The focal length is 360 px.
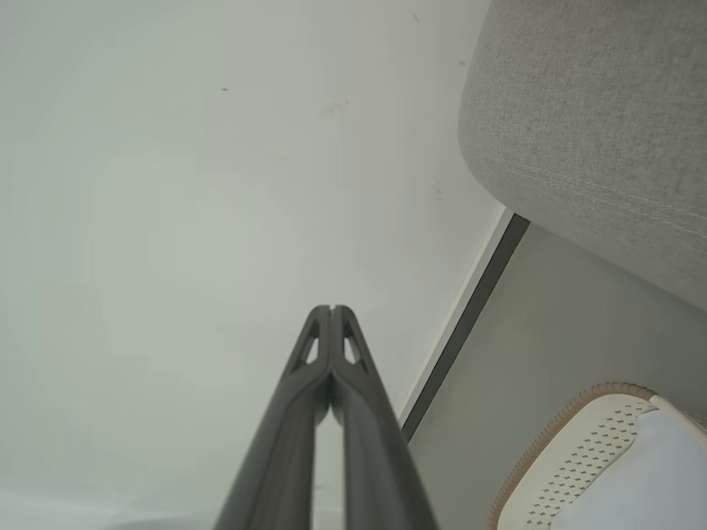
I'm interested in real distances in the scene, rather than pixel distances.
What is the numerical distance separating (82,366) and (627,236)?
888mm

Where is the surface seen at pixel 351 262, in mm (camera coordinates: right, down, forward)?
(-4, -4, 695)

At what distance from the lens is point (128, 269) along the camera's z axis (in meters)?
0.633

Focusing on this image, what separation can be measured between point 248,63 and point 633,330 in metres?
0.672

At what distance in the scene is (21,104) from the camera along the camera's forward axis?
0.517 meters

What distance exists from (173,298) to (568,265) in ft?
2.351

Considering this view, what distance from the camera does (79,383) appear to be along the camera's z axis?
700mm

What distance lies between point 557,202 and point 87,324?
0.784m

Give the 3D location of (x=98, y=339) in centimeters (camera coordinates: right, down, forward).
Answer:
(-50.6, 14.7, 67.3)

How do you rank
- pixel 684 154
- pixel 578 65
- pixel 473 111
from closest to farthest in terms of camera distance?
pixel 684 154, pixel 578 65, pixel 473 111

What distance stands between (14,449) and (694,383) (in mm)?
1260

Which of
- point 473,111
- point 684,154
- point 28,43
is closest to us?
point 684,154

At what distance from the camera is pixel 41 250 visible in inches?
23.42

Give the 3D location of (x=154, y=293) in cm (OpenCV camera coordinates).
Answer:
(-37.6, 5.3, 65.7)

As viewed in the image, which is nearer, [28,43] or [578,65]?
[578,65]

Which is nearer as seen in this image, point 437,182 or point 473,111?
point 473,111

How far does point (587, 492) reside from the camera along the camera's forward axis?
422 mm

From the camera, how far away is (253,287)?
0.683 metres

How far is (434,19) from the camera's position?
0.567m

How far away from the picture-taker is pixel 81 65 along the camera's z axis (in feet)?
1.689

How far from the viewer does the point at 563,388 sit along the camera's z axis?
0.569 metres

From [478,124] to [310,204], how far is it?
0.353m

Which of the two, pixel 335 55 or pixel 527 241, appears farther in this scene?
pixel 527 241
